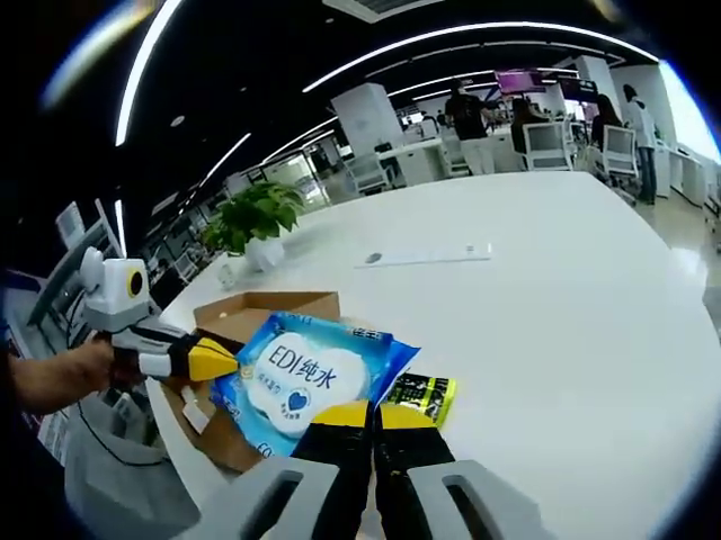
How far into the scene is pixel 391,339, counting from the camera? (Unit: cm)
about 14.3 cm

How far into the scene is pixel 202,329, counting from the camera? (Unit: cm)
about 38.5 cm

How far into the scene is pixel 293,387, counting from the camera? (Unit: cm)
about 14.9 cm

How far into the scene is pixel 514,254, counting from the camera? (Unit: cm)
about 35.9 cm

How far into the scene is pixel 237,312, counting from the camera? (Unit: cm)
about 50.3 cm

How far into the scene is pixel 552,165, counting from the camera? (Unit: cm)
about 158.2 cm

